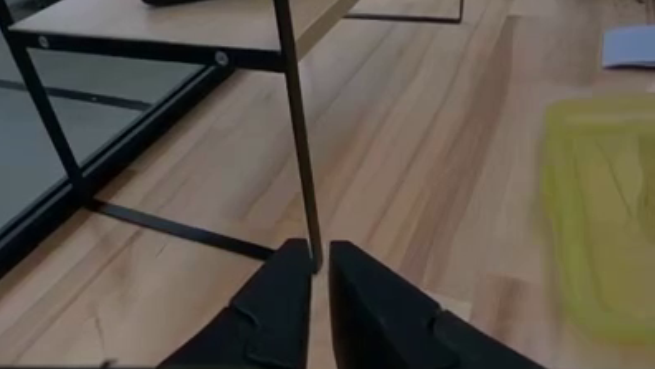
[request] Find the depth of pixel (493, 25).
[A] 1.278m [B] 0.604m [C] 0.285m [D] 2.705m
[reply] B
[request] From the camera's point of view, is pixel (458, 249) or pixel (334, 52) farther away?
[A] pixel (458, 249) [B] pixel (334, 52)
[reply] B
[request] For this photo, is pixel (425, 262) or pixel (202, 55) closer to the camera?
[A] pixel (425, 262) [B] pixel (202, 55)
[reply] B
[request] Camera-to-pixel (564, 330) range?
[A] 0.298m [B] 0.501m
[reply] A
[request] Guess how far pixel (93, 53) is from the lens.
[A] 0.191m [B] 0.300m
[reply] B
